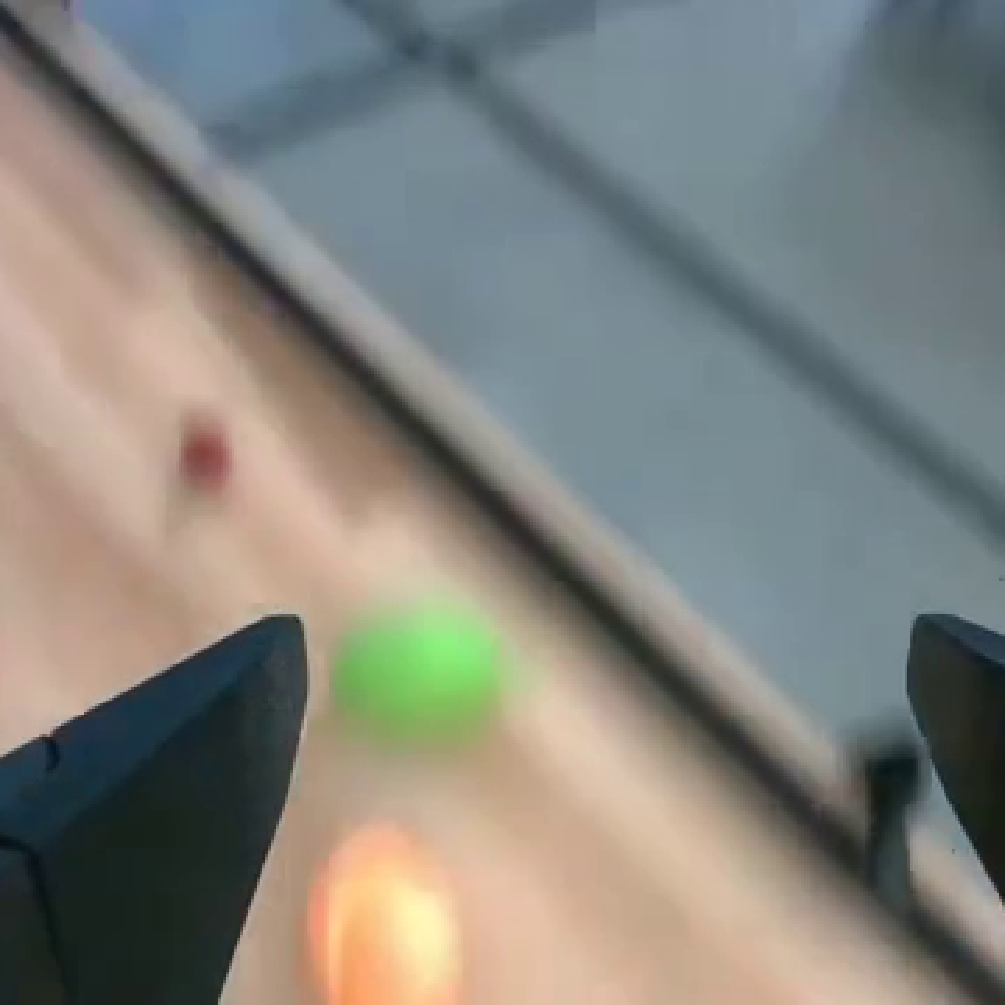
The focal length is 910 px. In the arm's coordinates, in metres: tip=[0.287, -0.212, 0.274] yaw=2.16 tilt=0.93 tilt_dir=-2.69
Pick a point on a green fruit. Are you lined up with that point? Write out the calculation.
Green fruit: at (420, 682)
Spot straight below the gripper: (447, 926)
Offset right in the image ≈ -0.016 m
Offset up in the image ≈ 0.085 m
Image right, in the arm's axes = (cos(yaw), sin(yaw)) = (cos(2.16), sin(2.16)) = (-0.556, 0.831)
Image up, in the arm's axes = (-sin(yaw), cos(yaw)) = (-0.831, -0.556)
Move = offset right × image right + offset up × image up = -0.016 × (-0.556, 0.831) + 0.085 × (-0.831, -0.556) = (-0.062, -0.061) m
New position = tip + move = (0.287, -0.212) + (-0.062, -0.061) = (0.225, -0.273) m
Distance to move = √((-0.062)² + (-0.061)²) = 0.087 m
Lined up (within 0.02 m)? 0.087 ≥ 0.02, so no
